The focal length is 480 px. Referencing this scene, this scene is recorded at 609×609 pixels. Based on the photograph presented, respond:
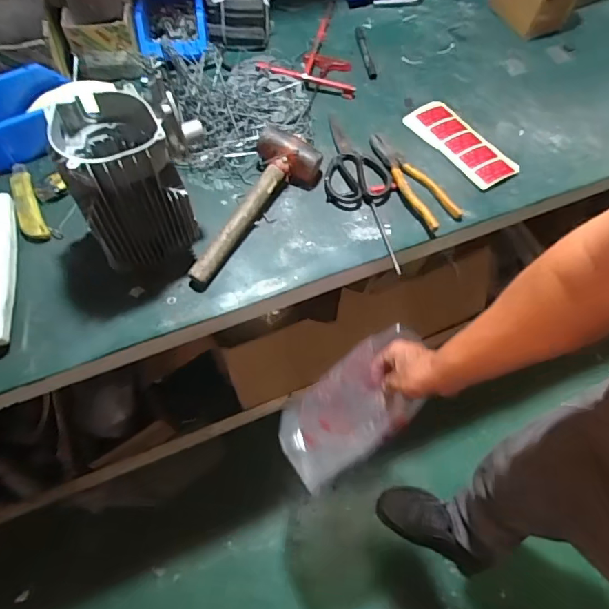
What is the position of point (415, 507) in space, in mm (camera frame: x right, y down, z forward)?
(261, 480, 1129)

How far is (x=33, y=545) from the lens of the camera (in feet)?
3.665

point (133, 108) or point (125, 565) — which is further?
point (125, 565)

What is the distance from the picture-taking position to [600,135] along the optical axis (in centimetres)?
82.3

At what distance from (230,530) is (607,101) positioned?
121.2 centimetres

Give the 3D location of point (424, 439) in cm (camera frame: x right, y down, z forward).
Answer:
(30.8, 34.9, 123.1)

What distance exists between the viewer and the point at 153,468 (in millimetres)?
1206

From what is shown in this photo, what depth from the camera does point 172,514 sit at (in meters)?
1.175

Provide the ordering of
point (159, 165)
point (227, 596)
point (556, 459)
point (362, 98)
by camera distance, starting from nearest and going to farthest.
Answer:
point (159, 165)
point (556, 459)
point (362, 98)
point (227, 596)

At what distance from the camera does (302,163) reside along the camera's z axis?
721mm

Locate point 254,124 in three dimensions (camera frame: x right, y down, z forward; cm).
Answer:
(-8.3, -29.9, 79.3)

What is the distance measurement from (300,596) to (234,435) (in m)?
0.397

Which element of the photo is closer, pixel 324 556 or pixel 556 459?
pixel 556 459

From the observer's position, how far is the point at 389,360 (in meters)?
0.657

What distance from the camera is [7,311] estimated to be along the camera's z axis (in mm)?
608

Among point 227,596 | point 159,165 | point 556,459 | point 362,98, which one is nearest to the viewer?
point 159,165

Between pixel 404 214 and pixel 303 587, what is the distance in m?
0.892

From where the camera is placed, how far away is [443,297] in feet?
3.955

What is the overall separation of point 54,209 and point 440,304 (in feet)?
2.905

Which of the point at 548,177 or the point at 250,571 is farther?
the point at 250,571

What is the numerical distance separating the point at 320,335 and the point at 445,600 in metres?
0.667

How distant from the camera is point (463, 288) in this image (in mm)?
1206

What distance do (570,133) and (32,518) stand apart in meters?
1.409
